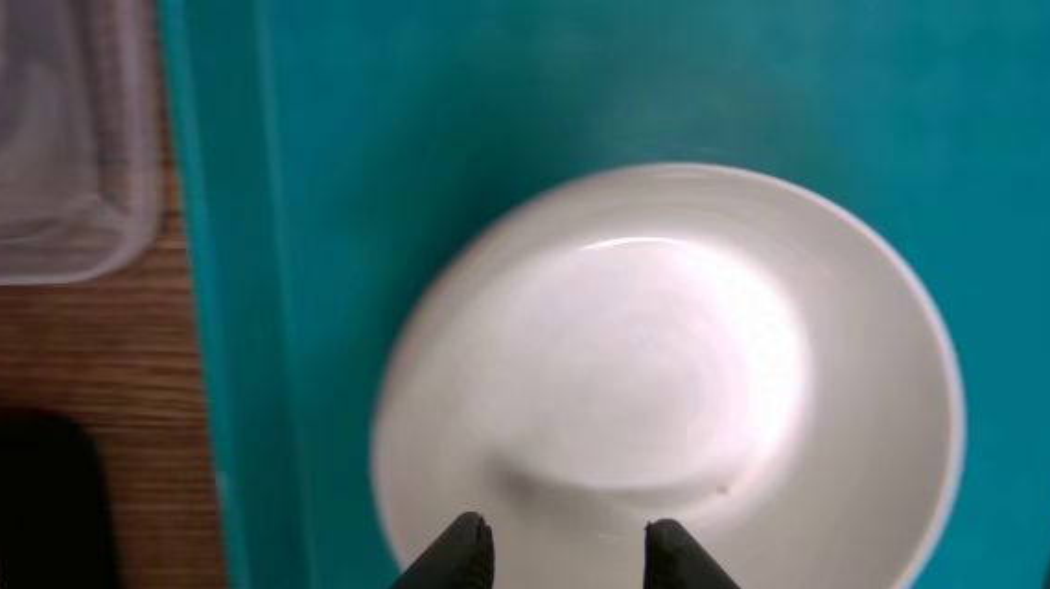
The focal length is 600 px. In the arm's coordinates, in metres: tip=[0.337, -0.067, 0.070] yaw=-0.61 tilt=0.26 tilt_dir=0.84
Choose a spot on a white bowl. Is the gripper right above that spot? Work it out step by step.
White bowl: at (673, 358)
Going straight down, the gripper lands at: (559, 411)
Offset right in the image ≈ 0.029 m
Offset up in the image ≈ 0.016 m
Image right, in the arm's axes = (cos(yaw), sin(yaw)) = (cos(-0.61), sin(-0.61)) = (0.820, -0.573)
Image up, in the arm's axes = (-sin(yaw), cos(yaw)) = (0.573, 0.820)
Move = offset right × image right + offset up × image up = 0.029 × (0.820, -0.573) + 0.016 × (0.573, 0.820) = (0.033, -0.003) m
Goal = tip + move = (0.337, -0.067) + (0.033, -0.003) = (0.370, -0.070) m
Length of the move = √(0.033² + (-0.003)²) = 0.033 m
Lined up (within 0.02 m)? 0.033 ≥ 0.02, so no
